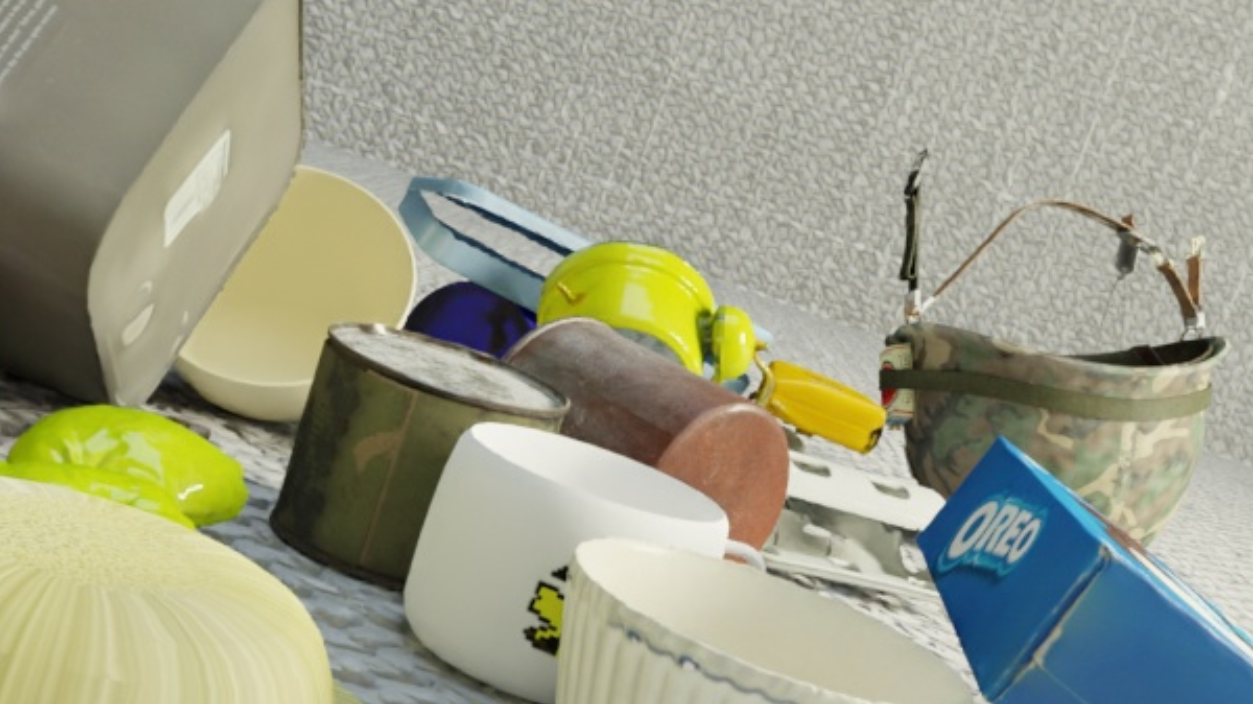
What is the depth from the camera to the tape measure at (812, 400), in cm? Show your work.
Edges: (760, 383), (882, 430)
Actual span parallel to the image plane ≈ 6.7 cm
Span in pixels = sqrt((882 - 760)^2 + (430 - 383)^2) = 131 px
Focal length ≈ 1920 px
Distance from the camera = focal length * actual span / span in pixels = 1920 * 6.7 / 131 = 98.2 cm
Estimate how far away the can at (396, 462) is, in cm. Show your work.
Edges: (457, 344), (381, 584)
Actual span parallel to the image plane ≈ 9.0 cm
Span in pixels = sqrt((457 - 381)^2 + (584 - 344)^2) = 252 px
Distance from the camera = focal length * actual span / span in pixels = 1920 * 9.0 / 252 = 68.6 cm
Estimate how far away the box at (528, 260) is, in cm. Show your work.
Edges: (398, 208), (769, 344)
Actual span parallel to the image plane ≈ 19.5 cm
Span in pixels = sqrt((769 - 398)^2 + (344 - 208)^2) = 395 px
Distance from the camera = focal length * actual span / span in pixels = 1920 * 19.5 / 395 = 94.8 cm
